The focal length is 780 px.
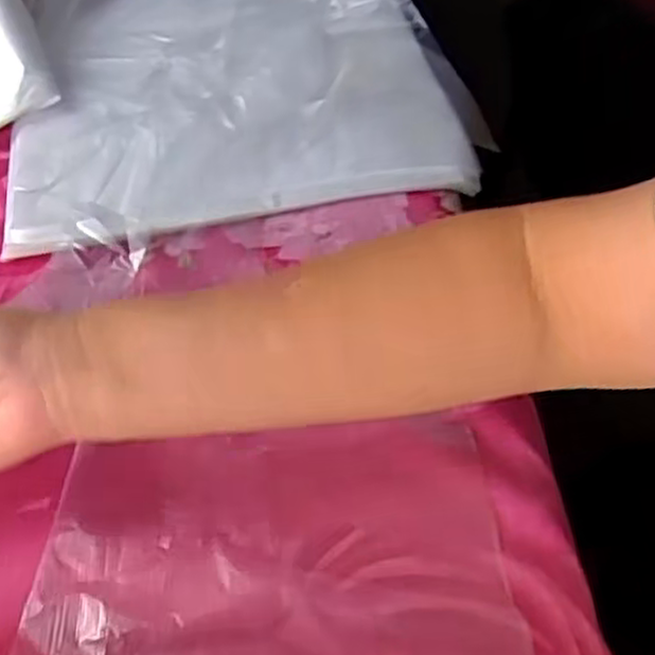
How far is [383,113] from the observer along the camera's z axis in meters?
0.515

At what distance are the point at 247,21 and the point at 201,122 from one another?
0.411 ft

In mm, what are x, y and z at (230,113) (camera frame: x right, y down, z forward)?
(-67, -147, 519)

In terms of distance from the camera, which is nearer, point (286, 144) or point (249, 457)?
point (249, 457)

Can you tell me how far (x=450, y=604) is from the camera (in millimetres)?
338

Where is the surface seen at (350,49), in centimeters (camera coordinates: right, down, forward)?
(1.5, -20.8, 57.3)

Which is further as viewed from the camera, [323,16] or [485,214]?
[323,16]

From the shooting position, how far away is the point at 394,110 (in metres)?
0.515

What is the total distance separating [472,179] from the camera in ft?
1.646

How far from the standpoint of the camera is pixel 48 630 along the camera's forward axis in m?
0.322

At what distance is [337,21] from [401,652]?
459mm

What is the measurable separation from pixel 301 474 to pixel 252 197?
190mm

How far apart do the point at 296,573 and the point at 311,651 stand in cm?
3.1

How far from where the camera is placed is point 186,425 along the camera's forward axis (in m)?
0.324

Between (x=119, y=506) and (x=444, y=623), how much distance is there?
0.148m

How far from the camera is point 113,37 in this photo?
58.5 centimetres

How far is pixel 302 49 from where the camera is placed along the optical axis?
1.849 ft

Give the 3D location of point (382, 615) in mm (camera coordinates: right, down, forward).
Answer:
(20, 116, 334)

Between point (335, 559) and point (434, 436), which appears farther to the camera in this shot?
point (434, 436)

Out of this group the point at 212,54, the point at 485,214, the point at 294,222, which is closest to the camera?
the point at 485,214

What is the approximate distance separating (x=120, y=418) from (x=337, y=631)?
0.123 metres

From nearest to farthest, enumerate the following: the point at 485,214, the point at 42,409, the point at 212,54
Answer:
the point at 42,409, the point at 485,214, the point at 212,54

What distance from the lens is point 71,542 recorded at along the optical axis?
1.140 feet
